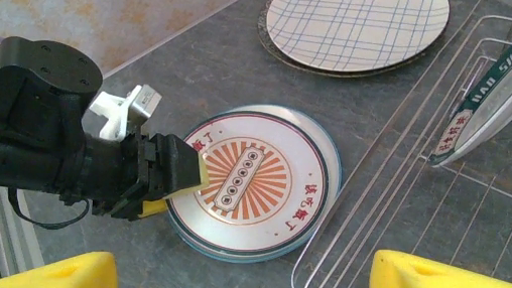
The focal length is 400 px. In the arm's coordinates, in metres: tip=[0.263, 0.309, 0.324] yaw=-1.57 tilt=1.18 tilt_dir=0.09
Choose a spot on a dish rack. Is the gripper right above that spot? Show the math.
Dish rack: pixel (480, 217)
Going straight down, the gripper lands: below the picture
Gap right in the picture ≈ 0.174 m
Gap up in the picture ≈ 0.147 m
Picture right, in the arm's axes = (cos(yaw), sin(yaw)) = (cos(-1.57), sin(-1.57)) = (0.001, -1.000)
Picture up, in the arm's axes = (-sin(yaw), cos(yaw)) = (1.000, 0.001)
Move = gap right × picture right + gap up × picture up = 0.174 × (0.001, -1.000) + 0.147 × (1.000, 0.001) = (0.147, -0.174) m
Goal = tip + move = (0.263, 0.309) + (0.147, -0.174) = (0.410, 0.135) m
Length of the move = √(0.147² + (-0.174)²) = 0.228 m
Lined up (within 0.02 m)? 0.228 ≥ 0.02, so no
